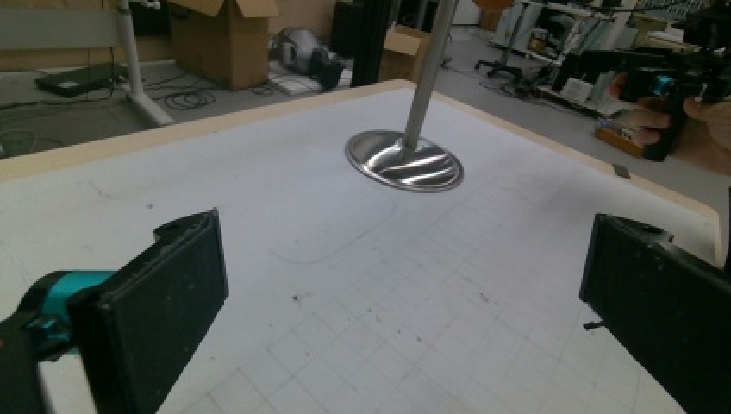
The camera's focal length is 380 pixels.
**Question:** For this image, determine the depth of the point at (330,307). In inches, please. Number only.
**Answer:** 10.3

**Question:** Find which of the point at (328,204) and the point at (116,64) lies farther from the camera.
**Answer:** point at (116,64)

**Question:** how far away is the point at (478,344) from the camera in this shot
In inches, please. Number only.
**Answer:** 10.2

**Question:** depth of the point at (404,31)
In inches, please. Number only.
**Answer:** 112.1

**Question:** Compute the depth of the point at (257,368) in camera coordinates. In inches, please. Number only.
**Answer:** 8.5

**Question:** Give me the range from the camera to the point at (699,69). In inches, please. Number only.
**Answer:** 13.5

**Question:** Give an estimate of the distance between the point at (257,368) and the point at (116,64). In inches, please. Number only.
**Answer:** 91.9

